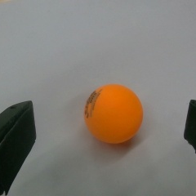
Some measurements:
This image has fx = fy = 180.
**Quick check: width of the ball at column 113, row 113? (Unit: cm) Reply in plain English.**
I'd estimate 3.7 centimeters.

